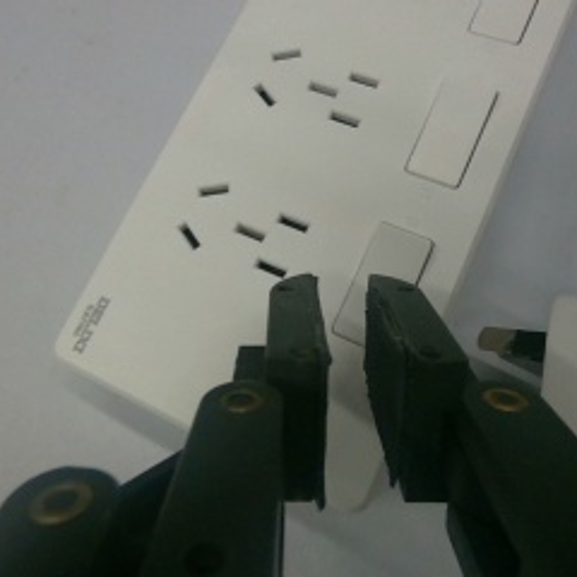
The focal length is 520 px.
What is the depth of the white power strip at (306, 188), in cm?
13.7
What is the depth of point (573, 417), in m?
0.101
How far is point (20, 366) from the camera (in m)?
0.158
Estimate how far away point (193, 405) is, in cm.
12.2
